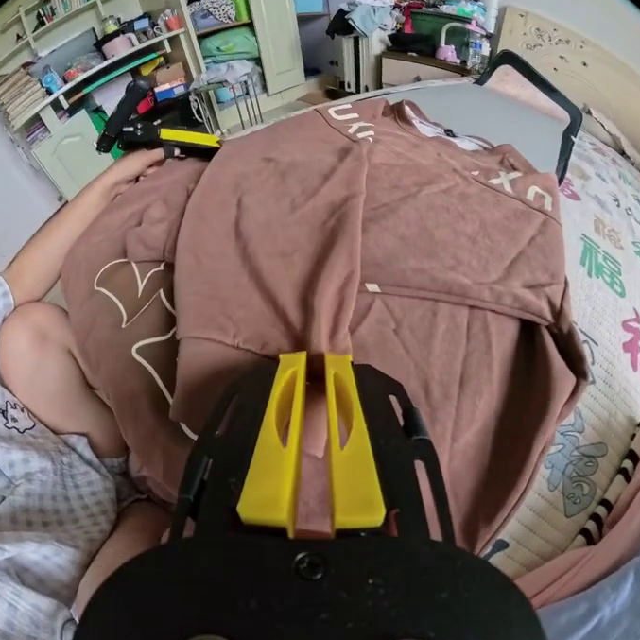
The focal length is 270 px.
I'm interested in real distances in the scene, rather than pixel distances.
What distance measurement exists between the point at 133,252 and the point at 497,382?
1.299 feet

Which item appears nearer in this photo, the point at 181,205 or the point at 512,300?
the point at 512,300

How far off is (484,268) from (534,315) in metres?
0.063

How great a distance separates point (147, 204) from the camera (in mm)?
324

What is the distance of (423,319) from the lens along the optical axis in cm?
19.9

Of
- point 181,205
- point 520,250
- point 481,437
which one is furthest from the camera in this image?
point 181,205

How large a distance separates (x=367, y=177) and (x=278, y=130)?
0.677 ft

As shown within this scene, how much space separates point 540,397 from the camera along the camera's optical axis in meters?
0.164

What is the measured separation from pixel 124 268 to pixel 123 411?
0.173 metres

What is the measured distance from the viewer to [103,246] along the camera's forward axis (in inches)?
11.80

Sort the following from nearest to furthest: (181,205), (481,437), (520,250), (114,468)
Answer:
(481,437) < (520,250) < (181,205) < (114,468)

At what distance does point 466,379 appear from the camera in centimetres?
18.3

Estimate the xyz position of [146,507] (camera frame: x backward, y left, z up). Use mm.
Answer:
(-377, 351, -359)

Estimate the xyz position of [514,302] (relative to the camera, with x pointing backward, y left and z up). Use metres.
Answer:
(-0.203, -0.172, 0.021)

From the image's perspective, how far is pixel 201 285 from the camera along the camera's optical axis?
8.26 inches

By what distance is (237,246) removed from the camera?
23.3 centimetres

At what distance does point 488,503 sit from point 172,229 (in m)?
0.399

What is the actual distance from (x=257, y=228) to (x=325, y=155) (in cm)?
15.2

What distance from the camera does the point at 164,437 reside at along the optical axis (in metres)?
0.173

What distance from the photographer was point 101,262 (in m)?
0.285

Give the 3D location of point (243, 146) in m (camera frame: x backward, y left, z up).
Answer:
(-0.346, 0.109, 0.260)

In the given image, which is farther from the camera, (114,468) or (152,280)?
(114,468)
